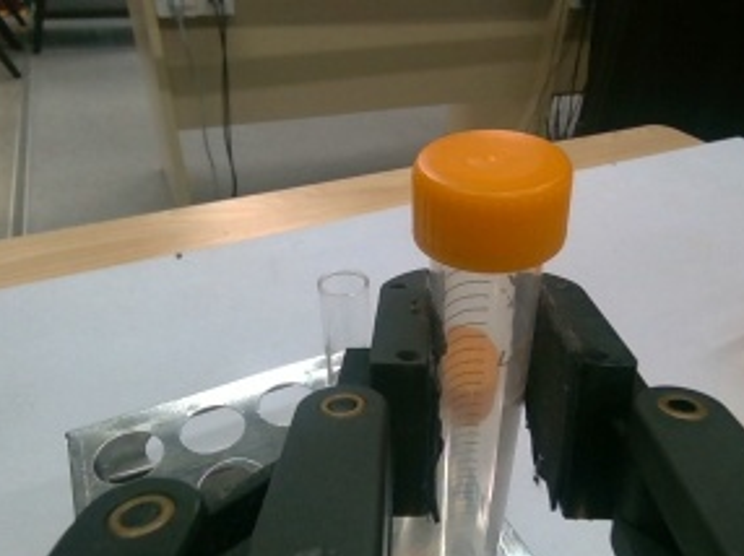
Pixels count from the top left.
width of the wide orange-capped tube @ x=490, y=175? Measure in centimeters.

roughly 2.1 centimeters

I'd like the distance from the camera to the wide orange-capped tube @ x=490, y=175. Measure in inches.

Estimated at 3.0 inches.

